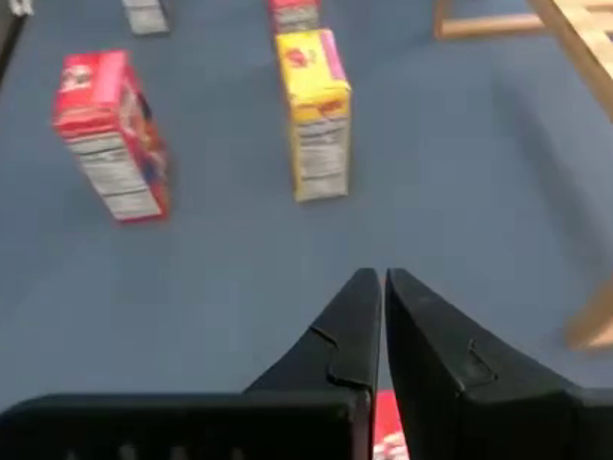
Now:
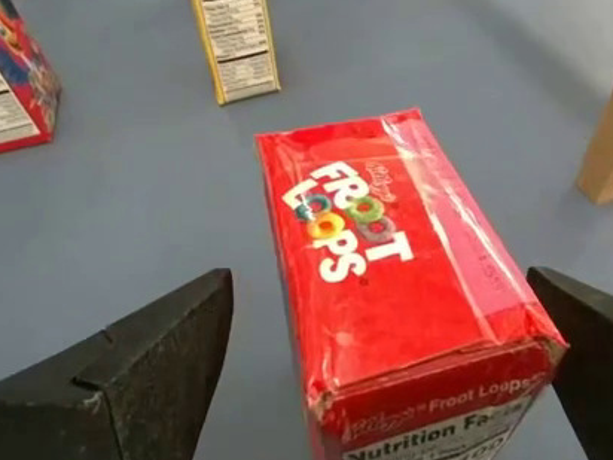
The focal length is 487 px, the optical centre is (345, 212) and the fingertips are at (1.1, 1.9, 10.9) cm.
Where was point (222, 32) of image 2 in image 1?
[310, 163]
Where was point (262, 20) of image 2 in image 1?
[342, 154]
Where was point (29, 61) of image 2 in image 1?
[156, 155]
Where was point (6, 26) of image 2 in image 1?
[146, 133]
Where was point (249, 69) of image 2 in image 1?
[325, 183]
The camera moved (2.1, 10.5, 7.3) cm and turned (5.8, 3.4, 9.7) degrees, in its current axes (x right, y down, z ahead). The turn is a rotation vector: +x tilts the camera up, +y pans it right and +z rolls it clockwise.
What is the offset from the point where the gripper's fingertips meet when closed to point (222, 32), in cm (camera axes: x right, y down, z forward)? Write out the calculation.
Same point in image 1: (310, 163)
Lens distortion: small
With the camera's turn undone = (310, 163) rotated by (-5.8, -3.4, -9.7) degrees = (277, 221)
Shift in y = 221 − 32 = 189 px
Pixels from centre = 221 − 212 = 9 px
Depth = (focal length × move down − pixels from centre × move ahead) / shift = (487 × 10.5 − 9 × 7.3) / 189 = (5113.5 − 65.7) / 189 = 5047.8 / 189 = 26.7 cm
Right of the camera = (x − centre x) × depth / focal length = (222 − 345) × 26.7 / 487 = -6.7 cm
Down from the camera = (y − centre y) × depth / focal length = (32 − 212) × 26.7 / 487 = -9.9 cm
From the fingertips = (right, down, depth) − fingertips = (-6.7, -9.9, 26.7) − (1.1, 1.9, 10.9) = (-7.8, -11.8, 15.8) cm
Between the fingers? no
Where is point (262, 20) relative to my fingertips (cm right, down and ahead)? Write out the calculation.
Same point in image 1: (342, 154)
Lens distortion: small
With the camera's turn undone = (342, 154) rotated by (-5.8, -3.4, -9.7) degrees = (308, 207)
Shift in y = 207 − 20 = 187 px
Pixels from centre = 207 − 212 = -5 px
Depth = (focal length × move down − pixels from centre × move ahead) / shift = (487 × 10.5 − (-5) × 7.3) / 187 = (5113.5 − (-36.5)) / 187 = 5150 / 187 = 27.5 cm
Right of the camera = (x − centre x) × depth / focal length = (262 − 345) × 27.5 / 487 = -4.7 cm
Down from the camera = (y − centre y) × depth / focal length = (20 − 212) × 27.5 / 487 = -10.8 cm
From the fingertips = (right, down, depth) − fingertips = (-4.7, -10.8, 27.5) − (1.1, 1.9, 10.9) = (-5.8, -12.7, 16.6) cm
Between the fingers? no
